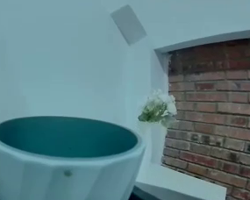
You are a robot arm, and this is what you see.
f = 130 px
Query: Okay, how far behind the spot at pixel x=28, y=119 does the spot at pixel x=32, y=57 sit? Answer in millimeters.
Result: Approx. 344 mm.
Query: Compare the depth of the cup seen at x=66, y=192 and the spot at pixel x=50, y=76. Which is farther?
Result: The spot at pixel x=50, y=76.
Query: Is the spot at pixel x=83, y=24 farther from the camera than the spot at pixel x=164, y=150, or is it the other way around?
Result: The spot at pixel x=164, y=150.
